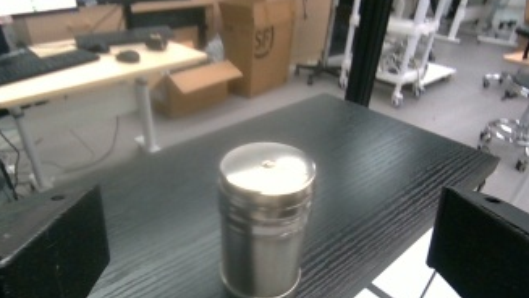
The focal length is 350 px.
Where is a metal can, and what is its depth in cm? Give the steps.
Pixel: (264, 230)
Opposite edges: (220, 223), (303, 235)
Size in the image = √((303 − 220)² + (235 − 223)²) = 84 px
Actual size ≈ 3.7 cm
Distance = focal length × actual size ÷ size in the image = 350 × 3.7 ÷ 84 = 15.4 cm
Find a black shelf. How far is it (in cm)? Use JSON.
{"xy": [389, 166], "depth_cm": 30.1}
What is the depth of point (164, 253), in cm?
21.4
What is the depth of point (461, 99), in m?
2.744
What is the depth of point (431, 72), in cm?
303.4
